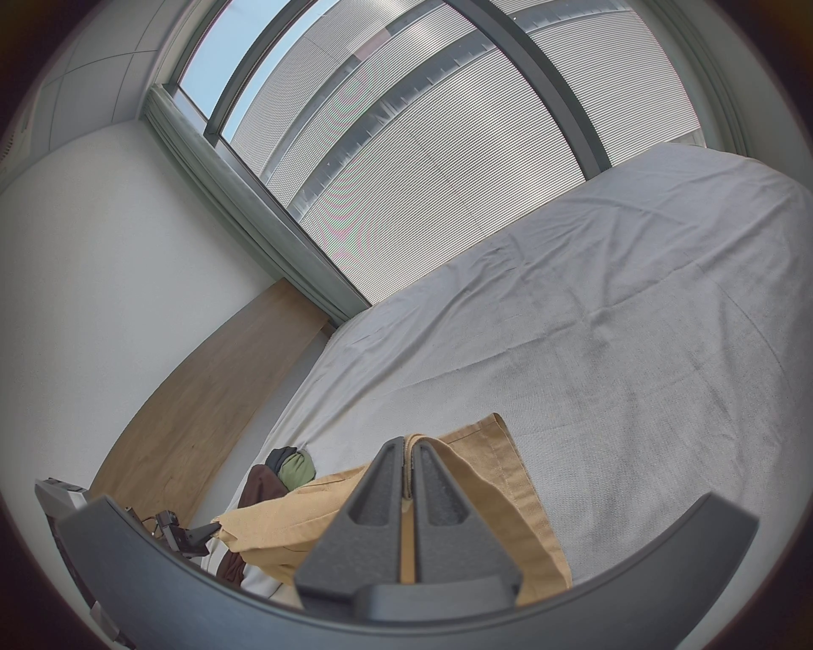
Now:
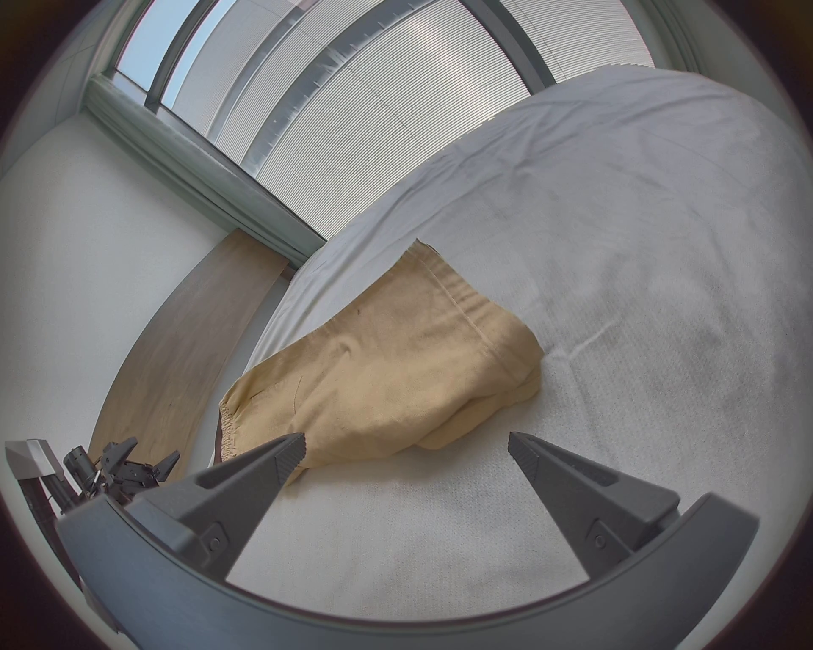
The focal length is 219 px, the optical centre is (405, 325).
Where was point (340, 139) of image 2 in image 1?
[394, 210]
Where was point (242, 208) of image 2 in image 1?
[291, 262]
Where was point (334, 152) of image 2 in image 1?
[387, 221]
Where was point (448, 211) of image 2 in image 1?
[515, 357]
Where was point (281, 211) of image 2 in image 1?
[329, 270]
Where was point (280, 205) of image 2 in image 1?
[329, 263]
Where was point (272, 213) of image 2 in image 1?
[319, 272]
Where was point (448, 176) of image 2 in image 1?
[510, 289]
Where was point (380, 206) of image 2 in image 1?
[431, 292]
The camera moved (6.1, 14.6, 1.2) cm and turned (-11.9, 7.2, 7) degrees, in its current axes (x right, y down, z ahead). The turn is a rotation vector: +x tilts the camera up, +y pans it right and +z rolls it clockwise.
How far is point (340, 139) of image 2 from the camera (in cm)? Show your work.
Match in image 1: (394, 210)
Lens distortion: too large to triangulate
Estimated depth ≈ 81.9 cm
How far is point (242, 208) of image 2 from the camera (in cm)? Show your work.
Match in image 1: (291, 262)
Lens distortion: too large to triangulate
Estimated depth ≈ 92.1 cm
